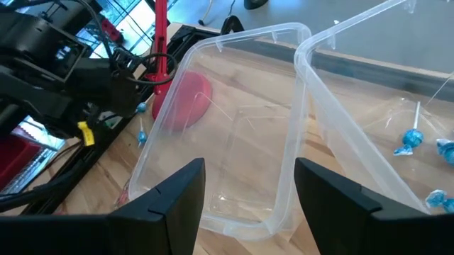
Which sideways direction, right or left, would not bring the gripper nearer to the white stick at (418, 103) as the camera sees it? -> left
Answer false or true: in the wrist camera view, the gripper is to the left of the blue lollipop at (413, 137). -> true
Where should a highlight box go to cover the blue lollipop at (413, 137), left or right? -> right
